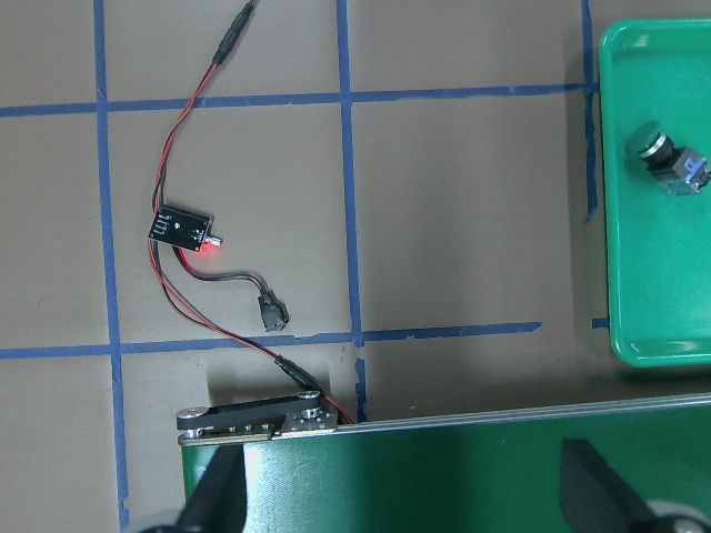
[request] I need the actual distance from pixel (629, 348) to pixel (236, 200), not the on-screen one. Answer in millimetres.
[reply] 409 millimetres
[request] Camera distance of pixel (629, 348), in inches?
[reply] 19.6 inches
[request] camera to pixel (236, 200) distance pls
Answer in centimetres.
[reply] 50.8 centimetres
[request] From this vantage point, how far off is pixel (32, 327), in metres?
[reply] 0.504 metres
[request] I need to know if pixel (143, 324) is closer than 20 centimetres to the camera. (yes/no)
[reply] No
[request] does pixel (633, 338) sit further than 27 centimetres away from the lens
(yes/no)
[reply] Yes
